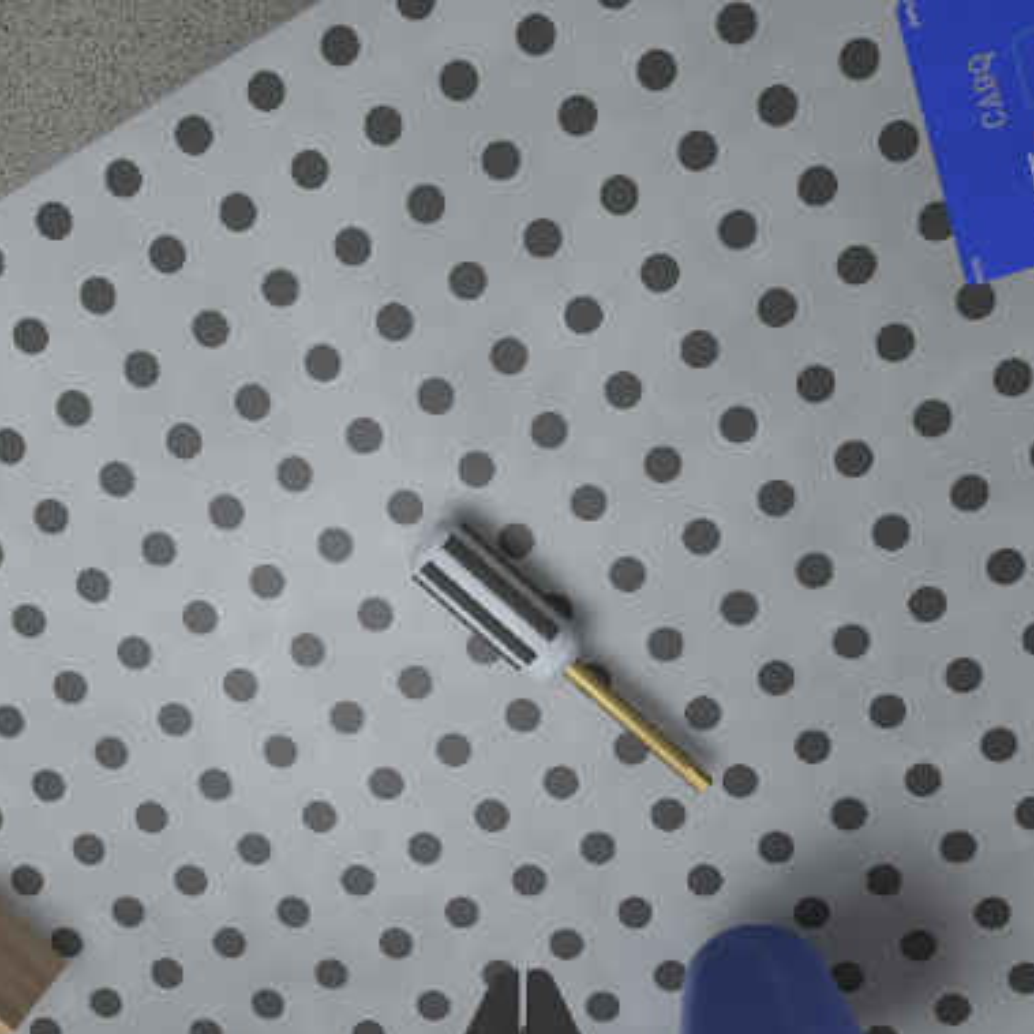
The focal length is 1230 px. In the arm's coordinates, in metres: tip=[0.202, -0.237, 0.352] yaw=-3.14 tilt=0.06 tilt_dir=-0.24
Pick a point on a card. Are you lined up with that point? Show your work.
Card: at (1021, 129)
Where the gripper would land: (581, 482)
Offset right in the picture ≈ 0.127 m
Offset up in the picture ≈ 0.109 m
Picture right, in the arm's axes = (cos(yaw), sin(yaw)) = (cos(-3.14), sin(-3.14)) = (-1.000, -0.002)
Picture up, in the arm's axes = (-sin(yaw), cos(yaw)) = (0.002, -1.000)
Move = offset right × picture right + offset up × picture up = 0.127 × (-1.000, -0.002) + 0.109 × (0.002, -1.000) = (-0.127, -0.109) m
Target = tip + move = (0.202, -0.237) + (-0.127, -0.109) = (0.075, -0.346) m
Length of the move = √((-0.127)² + (-0.109)²) = 0.167 m
Lined up (within 0.02 m)? 0.167 ≥ 0.02, so no
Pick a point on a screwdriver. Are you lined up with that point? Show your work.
Screwdriver: at (527, 628)
Where the gripper would land: (581, 482)
Offset right in the picture ≈ -0.015 m
Offset up in the picture ≈ -0.042 m
Picture right, in the arm's axes = (cos(yaw), sin(yaw)) = (cos(-3.14), sin(-3.14)) = (-1.000, -0.002)
Picture up, in the arm's axes = (-sin(yaw), cos(yaw)) = (0.002, -1.000)
Move = offset right × picture right + offset up × picture up = -0.015 × (-1.000, -0.002) + (-0.042) × (0.002, -1.000) = (0.015, 0.042) m
Target = tip + move = (0.202, -0.237) + (0.015, 0.042) = (0.217, -0.195) m
Length of the move = √(0.015² + 0.042²) = 0.045 m
Lined up (within 0.02 m)? 0.045 ≥ 0.02, so no
